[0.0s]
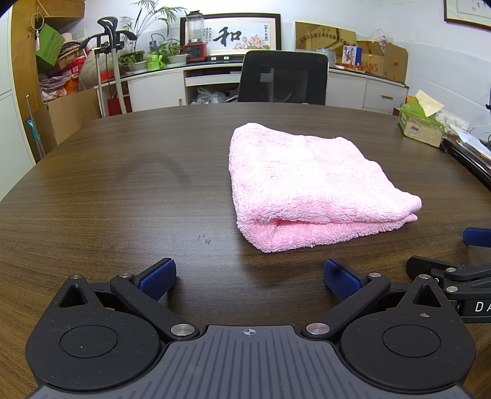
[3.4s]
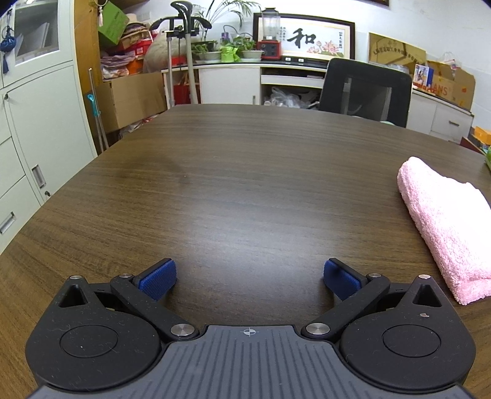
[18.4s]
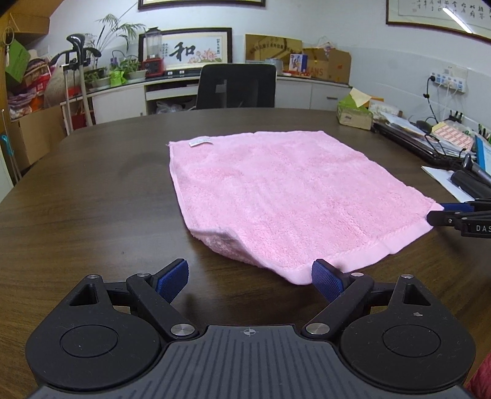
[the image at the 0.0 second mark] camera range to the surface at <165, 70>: 118 cm
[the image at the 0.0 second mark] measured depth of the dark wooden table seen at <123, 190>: 23 cm
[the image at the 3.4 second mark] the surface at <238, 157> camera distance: 28 cm
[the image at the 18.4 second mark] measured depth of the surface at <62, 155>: 37 cm
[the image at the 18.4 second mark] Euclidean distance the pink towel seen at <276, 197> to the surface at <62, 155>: 47 cm
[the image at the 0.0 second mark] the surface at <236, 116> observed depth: 42 cm
